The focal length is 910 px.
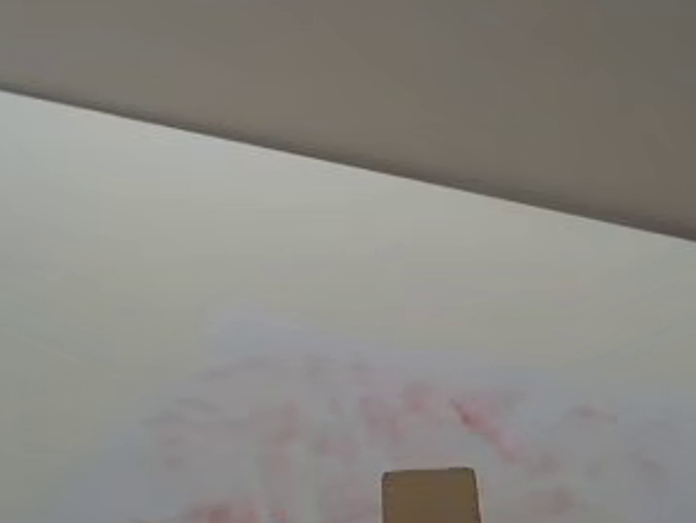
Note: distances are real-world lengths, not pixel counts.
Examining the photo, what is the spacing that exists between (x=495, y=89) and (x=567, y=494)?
0.771ft

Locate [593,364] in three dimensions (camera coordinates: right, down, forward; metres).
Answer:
(0.095, 0.040, 0.345)

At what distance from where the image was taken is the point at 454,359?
351 millimetres

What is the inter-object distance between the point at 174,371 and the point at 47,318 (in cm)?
7.4

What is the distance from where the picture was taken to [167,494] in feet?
0.951

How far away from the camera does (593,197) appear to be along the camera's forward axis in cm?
45.1

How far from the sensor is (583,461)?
11.63 inches

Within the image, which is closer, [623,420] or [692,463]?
[692,463]

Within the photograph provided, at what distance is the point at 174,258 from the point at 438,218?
5.09 inches

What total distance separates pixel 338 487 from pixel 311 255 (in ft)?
0.523

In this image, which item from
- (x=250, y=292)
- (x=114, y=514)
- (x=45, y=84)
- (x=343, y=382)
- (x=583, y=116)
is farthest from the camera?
(x=45, y=84)

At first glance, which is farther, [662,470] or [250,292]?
[250,292]

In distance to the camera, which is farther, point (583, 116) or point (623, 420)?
point (583, 116)

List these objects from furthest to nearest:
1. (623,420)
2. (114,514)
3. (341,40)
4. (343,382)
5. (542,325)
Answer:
(341,40) → (542,325) → (343,382) → (623,420) → (114,514)

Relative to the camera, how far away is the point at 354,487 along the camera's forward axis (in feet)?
0.950

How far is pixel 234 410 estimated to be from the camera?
327mm

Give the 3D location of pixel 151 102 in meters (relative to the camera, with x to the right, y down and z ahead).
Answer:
(-0.121, -0.097, 0.586)

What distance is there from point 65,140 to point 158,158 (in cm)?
7.4

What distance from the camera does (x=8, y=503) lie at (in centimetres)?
28.8

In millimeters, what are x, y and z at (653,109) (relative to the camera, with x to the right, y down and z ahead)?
(140, -69, 417)

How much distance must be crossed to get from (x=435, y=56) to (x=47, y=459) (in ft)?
0.899

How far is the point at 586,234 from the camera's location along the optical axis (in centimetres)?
43.6

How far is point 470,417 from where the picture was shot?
31.9 centimetres
